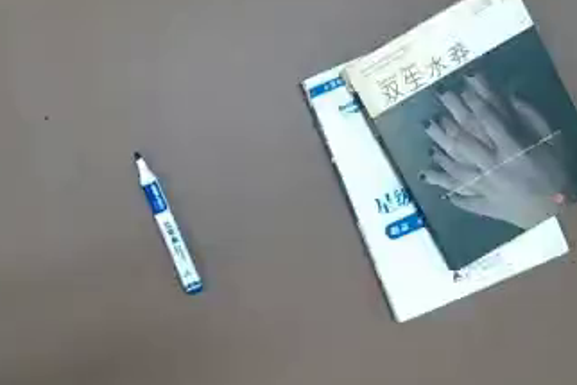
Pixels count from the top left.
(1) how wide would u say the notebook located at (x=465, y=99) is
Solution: 16.1 cm
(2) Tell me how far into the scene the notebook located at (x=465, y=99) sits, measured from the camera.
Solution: 60.8 cm
